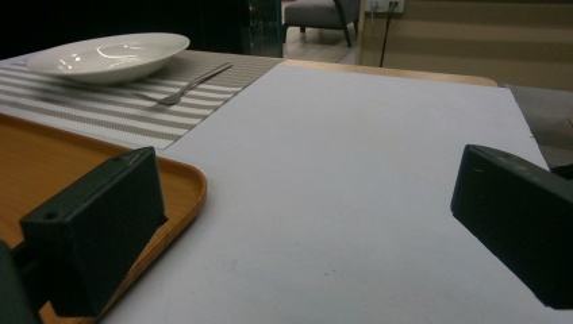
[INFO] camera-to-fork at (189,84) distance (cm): 39.0
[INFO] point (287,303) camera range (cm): 14.2
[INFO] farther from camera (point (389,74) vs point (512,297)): point (389,74)
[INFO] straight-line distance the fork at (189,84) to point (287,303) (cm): 32.8
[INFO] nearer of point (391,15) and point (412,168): point (412,168)
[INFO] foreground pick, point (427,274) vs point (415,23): point (427,274)
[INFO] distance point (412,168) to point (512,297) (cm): 10.8
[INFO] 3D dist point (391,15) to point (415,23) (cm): 11.6
